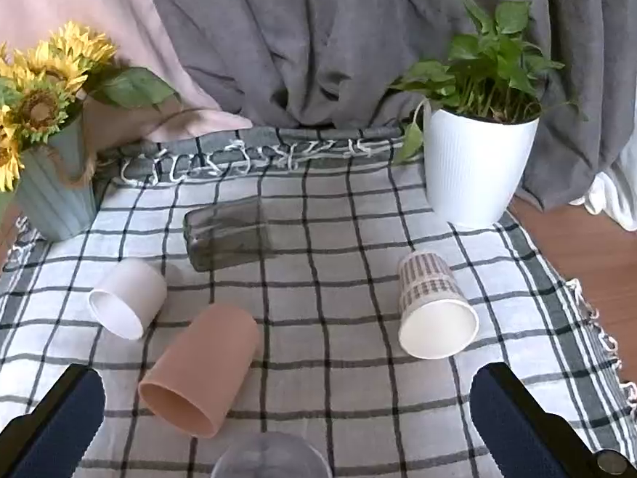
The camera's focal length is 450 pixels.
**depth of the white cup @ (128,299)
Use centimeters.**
Approx. 40.7 cm.

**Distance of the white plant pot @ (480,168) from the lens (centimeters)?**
Approx. 46.6 cm.

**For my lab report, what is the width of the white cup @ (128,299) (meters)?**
Approx. 0.065 m.

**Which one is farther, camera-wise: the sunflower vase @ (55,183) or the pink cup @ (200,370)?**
The sunflower vase.

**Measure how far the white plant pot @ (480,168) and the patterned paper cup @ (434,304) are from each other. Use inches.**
Approx. 7.6 in.

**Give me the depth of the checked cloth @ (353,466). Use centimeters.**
Approx. 32.4 cm.

